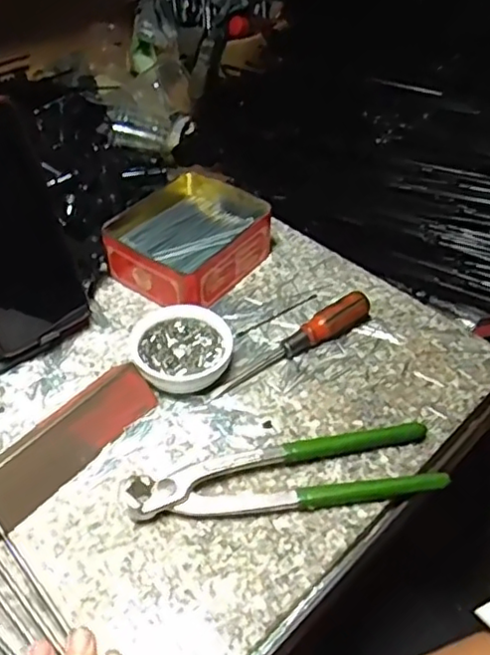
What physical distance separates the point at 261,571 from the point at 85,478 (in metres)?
0.126

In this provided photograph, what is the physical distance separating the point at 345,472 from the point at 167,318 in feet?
0.583

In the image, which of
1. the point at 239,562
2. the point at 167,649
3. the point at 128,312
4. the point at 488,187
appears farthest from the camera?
the point at 488,187

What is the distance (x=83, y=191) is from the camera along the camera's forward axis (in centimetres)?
57.6

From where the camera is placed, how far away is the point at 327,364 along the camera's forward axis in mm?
490

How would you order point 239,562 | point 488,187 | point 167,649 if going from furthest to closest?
point 488,187
point 239,562
point 167,649

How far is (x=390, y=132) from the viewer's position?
2.011 feet

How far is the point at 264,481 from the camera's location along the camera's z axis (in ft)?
1.365

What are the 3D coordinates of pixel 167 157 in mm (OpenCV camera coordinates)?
(-86, -188, 706)

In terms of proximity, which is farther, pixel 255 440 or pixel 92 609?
pixel 255 440

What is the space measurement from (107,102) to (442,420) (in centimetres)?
53.3

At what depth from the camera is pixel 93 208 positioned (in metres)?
0.572

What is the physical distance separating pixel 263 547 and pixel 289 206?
36.7 cm

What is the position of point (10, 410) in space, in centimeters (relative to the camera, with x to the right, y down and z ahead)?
(-16.6, 5.9, 44.9)

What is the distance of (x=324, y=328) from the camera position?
19.45 inches

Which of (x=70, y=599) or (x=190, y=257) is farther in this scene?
(x=190, y=257)

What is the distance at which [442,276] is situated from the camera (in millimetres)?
564

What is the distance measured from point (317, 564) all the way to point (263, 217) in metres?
0.296

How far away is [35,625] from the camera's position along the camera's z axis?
34.2 cm

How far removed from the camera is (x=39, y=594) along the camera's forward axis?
1.161 feet

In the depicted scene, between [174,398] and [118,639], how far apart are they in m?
0.164

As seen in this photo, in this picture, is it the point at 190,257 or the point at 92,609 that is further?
the point at 190,257

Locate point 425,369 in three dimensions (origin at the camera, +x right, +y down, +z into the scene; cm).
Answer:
(13.7, 3.2, 48.9)
